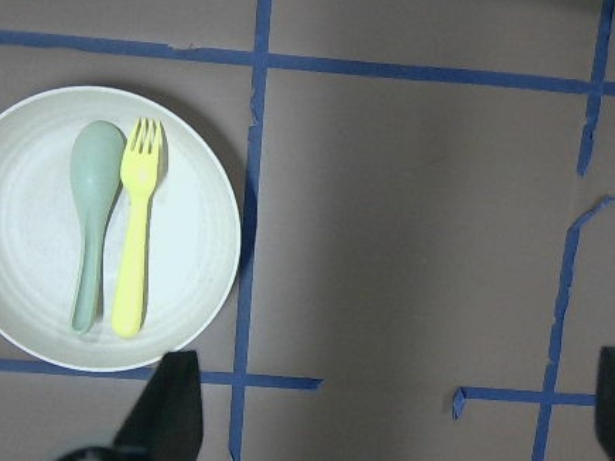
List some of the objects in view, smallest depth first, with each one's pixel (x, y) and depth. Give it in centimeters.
- yellow fork: [139, 167], 45.1 cm
- green spoon: [98, 150], 46.0 cm

